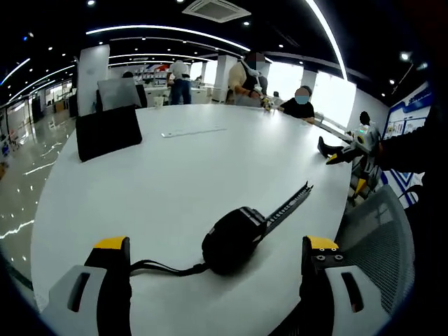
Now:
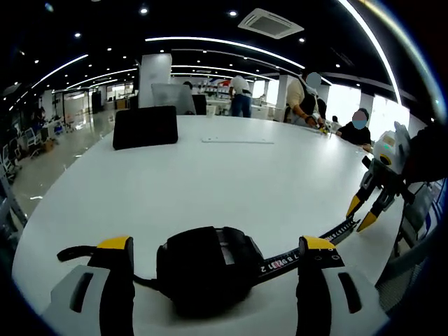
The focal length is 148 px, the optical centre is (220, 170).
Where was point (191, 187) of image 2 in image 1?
[178, 183]
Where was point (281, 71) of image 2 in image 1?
[220, 51]
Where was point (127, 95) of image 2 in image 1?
[64, 95]
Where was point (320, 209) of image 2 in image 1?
[281, 180]
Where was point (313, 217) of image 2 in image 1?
[278, 187]
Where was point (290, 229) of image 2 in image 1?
[265, 199]
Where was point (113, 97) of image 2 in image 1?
[51, 100]
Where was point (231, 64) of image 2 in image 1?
[169, 49]
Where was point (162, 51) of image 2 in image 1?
[100, 43]
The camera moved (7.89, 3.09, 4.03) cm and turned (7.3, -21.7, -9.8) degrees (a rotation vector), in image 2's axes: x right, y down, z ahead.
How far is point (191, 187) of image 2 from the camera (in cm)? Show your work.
Same point in image 1: (178, 183)
Lens distortion: small
With the camera's turn undone = (178, 183) rotated by (-7.3, 21.7, 9.8) degrees = (232, 199)
Parallax in x = 232 - 191 = 41 px
Pixels from centre = 232 - 220 = 12 px
Depth = (focal length · move right - pixels from centre · move ahead) / parallax = (148 · 7.89 - 12 · 4.03) / 41 = (1167.72 - 48.36) / 41 = 1119.36 / 41 = 27.3 cm
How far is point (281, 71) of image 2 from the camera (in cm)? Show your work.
Same point in image 1: (220, 51)
Lens distortion: too large to triangulate
Estimated depth ≈ 471.1 cm
